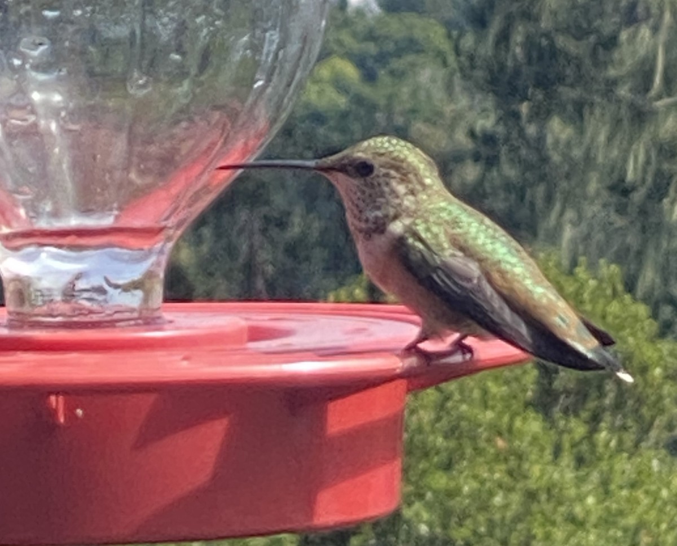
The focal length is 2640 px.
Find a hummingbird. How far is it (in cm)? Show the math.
Location: (451, 257)
Endpoints: (241, 162), (630, 379)
Apparent size = √((630 - 241)² + (379 - 162)²) = 445 px
Real size ≈ 7.7 cm
Depth = focal length · real size / apparent size = 2640 · 7.7 / 445 = 45.7 cm
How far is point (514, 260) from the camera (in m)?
0.468
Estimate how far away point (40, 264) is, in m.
0.448
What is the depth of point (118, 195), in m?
0.461
